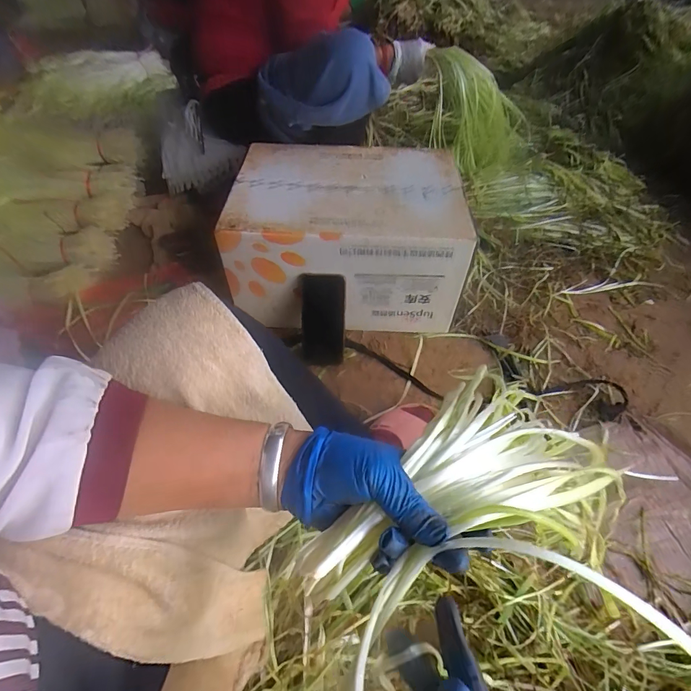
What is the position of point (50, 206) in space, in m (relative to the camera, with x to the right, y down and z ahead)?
(-0.697, -0.328, 0.930)

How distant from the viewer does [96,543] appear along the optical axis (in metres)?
0.253

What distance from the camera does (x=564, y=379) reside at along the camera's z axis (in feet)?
2.458

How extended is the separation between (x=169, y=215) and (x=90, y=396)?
930mm

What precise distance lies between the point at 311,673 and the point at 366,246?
574 millimetres

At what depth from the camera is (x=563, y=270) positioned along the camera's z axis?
94.9 centimetres

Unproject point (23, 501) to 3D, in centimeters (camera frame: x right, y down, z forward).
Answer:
(-17.7, 8.6, 21.6)

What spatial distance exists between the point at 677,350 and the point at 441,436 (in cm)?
81.0

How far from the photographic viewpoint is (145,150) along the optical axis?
1.084 m

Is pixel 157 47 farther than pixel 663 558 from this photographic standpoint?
Yes

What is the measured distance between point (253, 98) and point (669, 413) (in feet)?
3.220

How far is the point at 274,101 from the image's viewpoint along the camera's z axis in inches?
30.43

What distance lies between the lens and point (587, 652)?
0.476 m

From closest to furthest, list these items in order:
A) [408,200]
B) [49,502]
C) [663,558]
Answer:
[49,502]
[663,558]
[408,200]

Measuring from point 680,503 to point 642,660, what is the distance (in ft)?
0.781

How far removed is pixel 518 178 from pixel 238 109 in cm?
69.0

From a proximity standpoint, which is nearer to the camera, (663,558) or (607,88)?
(663,558)

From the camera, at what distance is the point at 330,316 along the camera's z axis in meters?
0.765

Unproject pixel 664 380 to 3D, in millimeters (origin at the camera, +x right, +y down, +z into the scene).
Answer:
(610, 67, 752)

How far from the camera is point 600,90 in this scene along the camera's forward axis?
1472 millimetres

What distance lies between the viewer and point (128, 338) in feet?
0.971

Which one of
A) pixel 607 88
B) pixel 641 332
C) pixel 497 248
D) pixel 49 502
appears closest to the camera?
pixel 49 502

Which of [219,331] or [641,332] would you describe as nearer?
[219,331]
